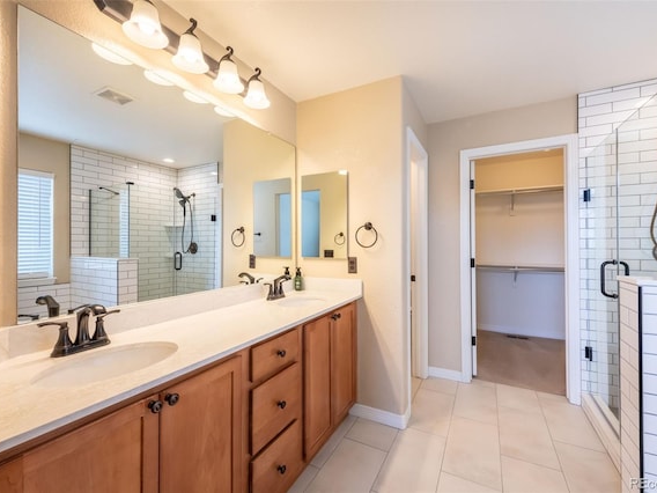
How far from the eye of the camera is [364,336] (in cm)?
205

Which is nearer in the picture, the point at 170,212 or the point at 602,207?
the point at 170,212

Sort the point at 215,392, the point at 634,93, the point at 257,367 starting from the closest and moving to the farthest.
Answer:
the point at 215,392
the point at 257,367
the point at 634,93

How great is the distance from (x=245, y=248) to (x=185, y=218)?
1.58 ft

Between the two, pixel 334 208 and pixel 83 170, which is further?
pixel 334 208

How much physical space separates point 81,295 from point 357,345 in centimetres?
161

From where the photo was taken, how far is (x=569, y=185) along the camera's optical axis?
7.21ft

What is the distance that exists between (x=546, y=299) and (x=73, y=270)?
4.63 meters

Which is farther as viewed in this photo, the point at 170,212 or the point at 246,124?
the point at 246,124

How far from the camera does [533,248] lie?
3.61m

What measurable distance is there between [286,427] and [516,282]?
369 centimetres

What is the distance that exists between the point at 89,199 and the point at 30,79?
452 millimetres

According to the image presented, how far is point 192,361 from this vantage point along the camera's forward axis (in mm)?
920

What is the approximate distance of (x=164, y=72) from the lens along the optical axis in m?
1.40

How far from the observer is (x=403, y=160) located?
1.94 metres

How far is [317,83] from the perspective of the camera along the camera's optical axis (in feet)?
6.74

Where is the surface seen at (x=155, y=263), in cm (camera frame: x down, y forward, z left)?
(9, 144, 88)

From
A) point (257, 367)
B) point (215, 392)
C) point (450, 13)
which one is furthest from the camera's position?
point (450, 13)

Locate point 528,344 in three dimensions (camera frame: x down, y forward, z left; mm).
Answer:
(1210, 3402, -2474)

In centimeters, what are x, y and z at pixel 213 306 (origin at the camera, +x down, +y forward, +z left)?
(35, 167, 68)

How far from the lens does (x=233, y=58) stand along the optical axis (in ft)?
5.84

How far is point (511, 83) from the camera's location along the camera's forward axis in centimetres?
204

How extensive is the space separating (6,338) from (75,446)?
56 centimetres
